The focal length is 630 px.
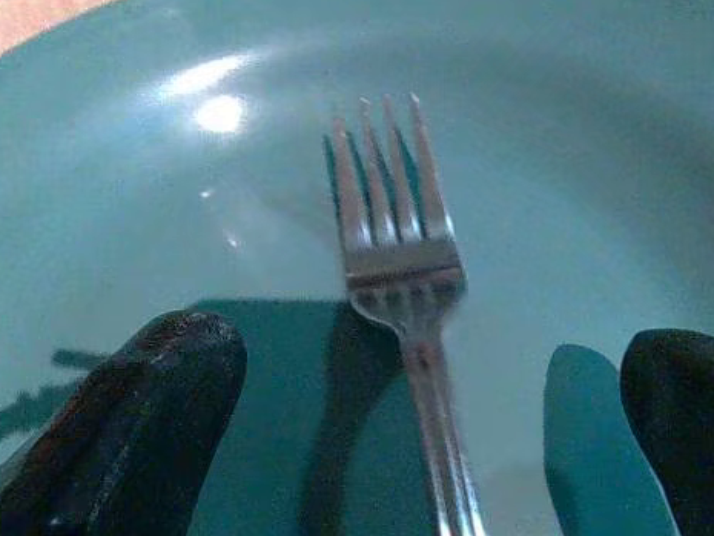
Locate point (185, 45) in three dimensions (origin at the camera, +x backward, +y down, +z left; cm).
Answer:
(-15.0, -5.3, 4.1)

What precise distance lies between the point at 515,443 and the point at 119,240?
3.64 inches

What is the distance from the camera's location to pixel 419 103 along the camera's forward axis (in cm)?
14.7

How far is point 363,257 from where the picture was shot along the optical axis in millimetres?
128

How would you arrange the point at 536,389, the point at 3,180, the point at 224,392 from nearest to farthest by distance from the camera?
the point at 224,392
the point at 536,389
the point at 3,180

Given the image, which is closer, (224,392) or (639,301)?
(224,392)

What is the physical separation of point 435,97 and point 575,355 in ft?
0.229

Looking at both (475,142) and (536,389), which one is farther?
(475,142)

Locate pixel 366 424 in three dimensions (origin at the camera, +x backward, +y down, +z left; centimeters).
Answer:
(-11.0, 2.8, -0.2)

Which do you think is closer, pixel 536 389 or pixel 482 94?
pixel 536 389

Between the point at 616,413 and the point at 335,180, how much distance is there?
75mm

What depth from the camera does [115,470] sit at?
2.62 inches

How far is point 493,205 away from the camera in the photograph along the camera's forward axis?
133mm

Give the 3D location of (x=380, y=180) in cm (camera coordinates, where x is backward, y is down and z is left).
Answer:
(-13.8, -1.9, -0.5)

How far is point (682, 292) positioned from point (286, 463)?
0.080 m

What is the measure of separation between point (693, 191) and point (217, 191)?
0.101m

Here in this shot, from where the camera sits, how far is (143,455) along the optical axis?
0.071m

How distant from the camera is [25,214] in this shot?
135 millimetres

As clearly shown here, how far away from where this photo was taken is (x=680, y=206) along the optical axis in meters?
0.122

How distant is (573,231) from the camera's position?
0.128m

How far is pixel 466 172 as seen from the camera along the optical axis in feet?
0.449

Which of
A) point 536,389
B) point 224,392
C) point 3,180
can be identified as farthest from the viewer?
point 3,180

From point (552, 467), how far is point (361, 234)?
5.9 cm
